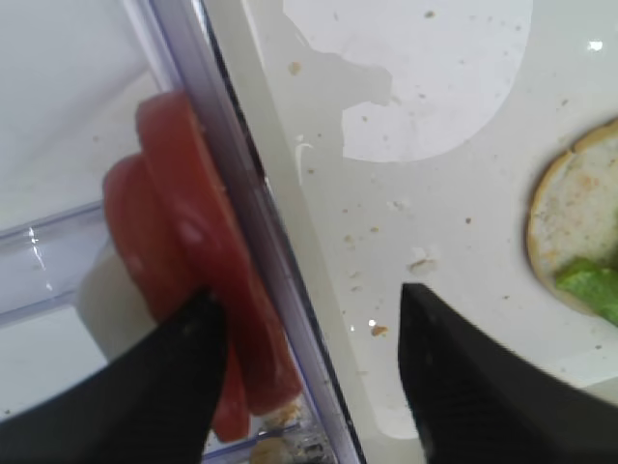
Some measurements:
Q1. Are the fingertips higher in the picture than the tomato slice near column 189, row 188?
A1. no

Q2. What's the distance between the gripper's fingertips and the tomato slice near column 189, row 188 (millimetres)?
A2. 46 mm

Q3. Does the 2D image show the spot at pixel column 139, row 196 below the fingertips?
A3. no

